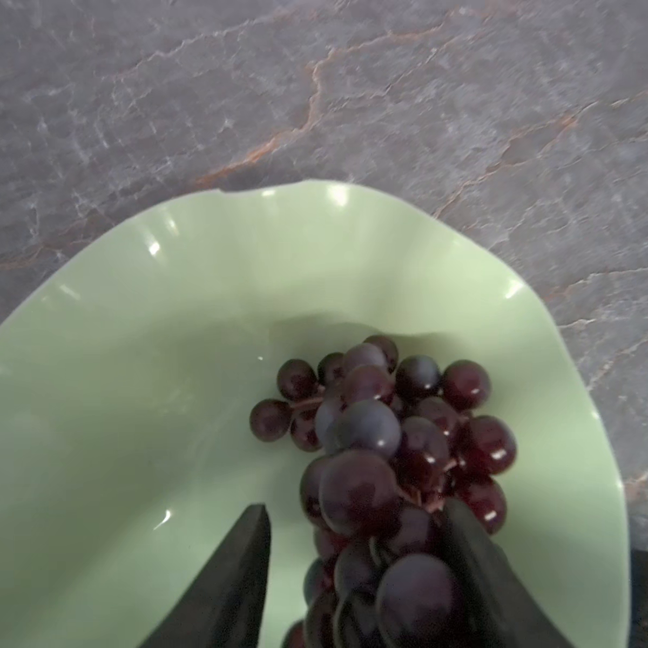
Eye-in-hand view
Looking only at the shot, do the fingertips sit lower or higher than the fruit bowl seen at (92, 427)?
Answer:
lower
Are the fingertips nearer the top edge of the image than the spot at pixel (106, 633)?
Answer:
yes
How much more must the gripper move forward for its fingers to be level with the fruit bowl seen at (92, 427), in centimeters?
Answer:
5 cm
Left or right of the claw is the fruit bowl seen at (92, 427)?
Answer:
left
